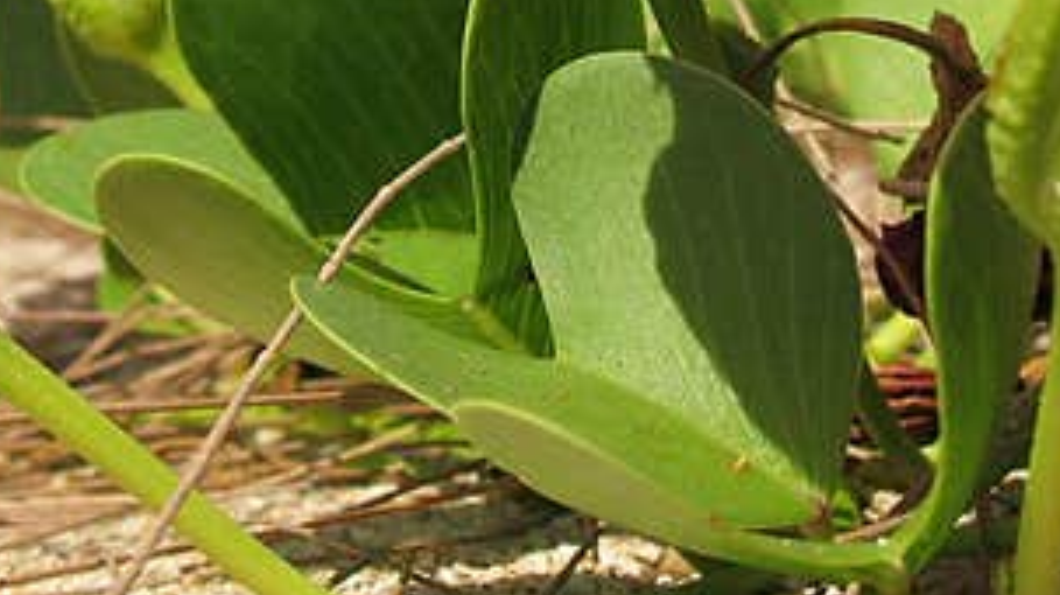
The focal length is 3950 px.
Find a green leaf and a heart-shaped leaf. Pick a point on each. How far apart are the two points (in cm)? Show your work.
Green leaf: pixel (564, 428), depth ≈ 14.5 cm
Heart-shaped leaf: pixel (694, 260), depth ≈ 15.5 cm
Offset across the image ≈ 0.7 cm
Depth offset = 15.5 - 14.5 = 1.0 cm
Total distance = √(offset across the image² + depth offset²) = √(0.7² + 1.0²) = 1.2 cm
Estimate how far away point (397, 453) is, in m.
0.203
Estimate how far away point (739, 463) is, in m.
0.152
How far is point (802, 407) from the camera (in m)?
0.152
